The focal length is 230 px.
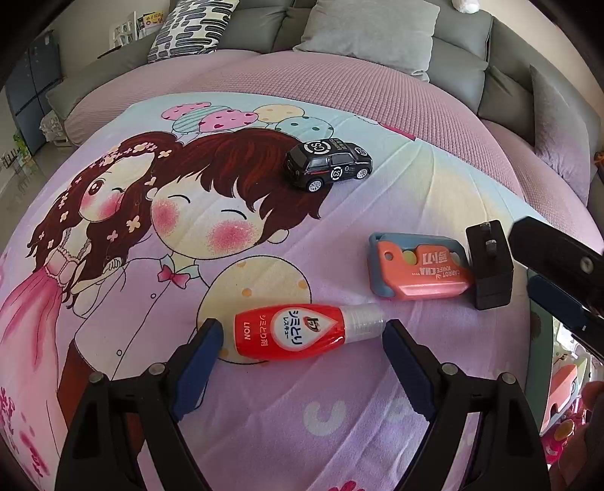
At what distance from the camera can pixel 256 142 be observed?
18.6 centimetres

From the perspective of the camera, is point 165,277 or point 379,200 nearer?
point 165,277

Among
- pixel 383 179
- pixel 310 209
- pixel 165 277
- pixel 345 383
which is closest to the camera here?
pixel 345 383

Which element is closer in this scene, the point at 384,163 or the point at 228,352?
the point at 228,352

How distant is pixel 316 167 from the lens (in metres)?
0.150

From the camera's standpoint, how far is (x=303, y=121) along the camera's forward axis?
0.216 m

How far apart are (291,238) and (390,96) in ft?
1.202

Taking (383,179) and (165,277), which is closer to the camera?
(165,277)

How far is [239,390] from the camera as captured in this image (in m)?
0.100

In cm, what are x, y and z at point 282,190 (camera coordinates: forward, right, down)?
(16.0, -1.3, -4.9)

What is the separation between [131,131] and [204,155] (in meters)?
0.150

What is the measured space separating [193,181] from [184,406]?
154mm

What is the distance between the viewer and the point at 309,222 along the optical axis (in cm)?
14.9

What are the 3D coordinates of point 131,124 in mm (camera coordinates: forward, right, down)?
(213, -233, -187)

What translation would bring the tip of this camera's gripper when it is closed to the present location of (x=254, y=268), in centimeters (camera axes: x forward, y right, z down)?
(0.3, -2.7, -3.0)

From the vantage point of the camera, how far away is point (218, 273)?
131mm

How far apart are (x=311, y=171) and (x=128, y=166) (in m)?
0.176

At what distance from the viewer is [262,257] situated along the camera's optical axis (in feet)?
0.448

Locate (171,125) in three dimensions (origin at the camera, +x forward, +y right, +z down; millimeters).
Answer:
(202, -148, -154)

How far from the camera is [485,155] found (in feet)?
0.901

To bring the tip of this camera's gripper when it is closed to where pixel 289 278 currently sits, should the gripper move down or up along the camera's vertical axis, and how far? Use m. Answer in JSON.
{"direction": "up", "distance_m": 0.024}

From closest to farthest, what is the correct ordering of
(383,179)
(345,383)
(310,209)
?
1. (345,383)
2. (310,209)
3. (383,179)

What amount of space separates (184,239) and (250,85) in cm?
32.7

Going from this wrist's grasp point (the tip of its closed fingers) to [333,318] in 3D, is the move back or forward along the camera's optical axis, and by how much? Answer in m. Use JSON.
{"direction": "back", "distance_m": 0.023}

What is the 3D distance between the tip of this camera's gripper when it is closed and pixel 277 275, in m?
0.029

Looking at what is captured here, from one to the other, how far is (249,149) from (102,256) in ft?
0.491

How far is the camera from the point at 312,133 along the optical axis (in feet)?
0.665
